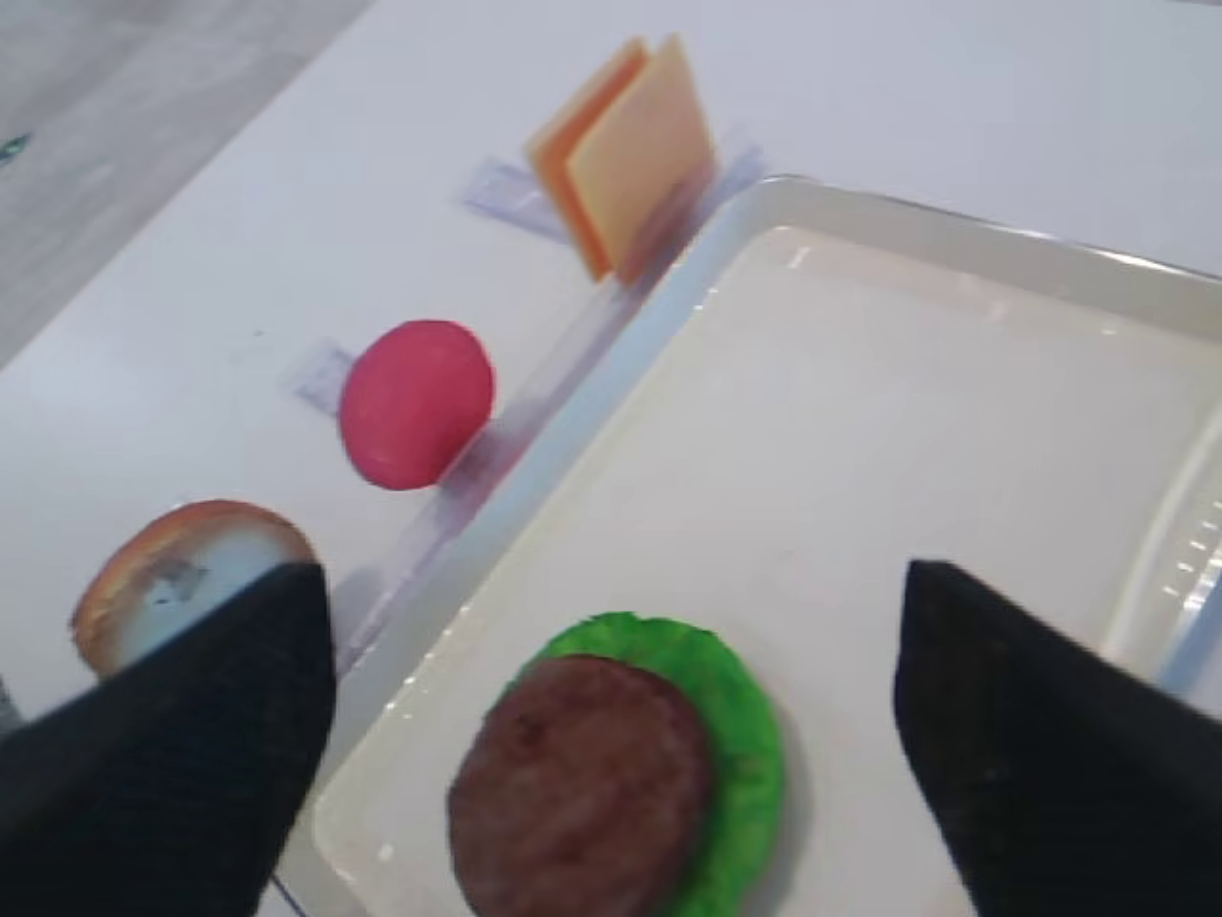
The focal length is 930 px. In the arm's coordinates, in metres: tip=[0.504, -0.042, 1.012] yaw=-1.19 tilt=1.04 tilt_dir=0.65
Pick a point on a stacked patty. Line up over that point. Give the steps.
Stacked patty: pixel (583, 786)
Going straight down, the gripper lands at: (902, 886)
Offset right in the picture ≈ -0.094 m
Offset up in the picture ≈ 0.031 m
Picture right, in the arm's axes = (cos(yaw), sin(yaw)) = (cos(-1.19), sin(-1.19)) = (0.372, -0.928)
Picture up, in the arm's axes = (-sin(yaw), cos(yaw)) = (0.928, 0.372)
Move = offset right × picture right + offset up × picture up = -0.094 × (0.372, -0.928) + 0.031 × (0.928, 0.372) = (-0.006, 0.099) m
Goal = tip + move = (0.504, -0.042) + (-0.006, 0.099) = (0.498, 0.057) m
Length of the move = √((-0.006)² + 0.099²) = 0.099 m
Lined up before moving (within 0.02 m)? 0.099 ≥ 0.02, so no
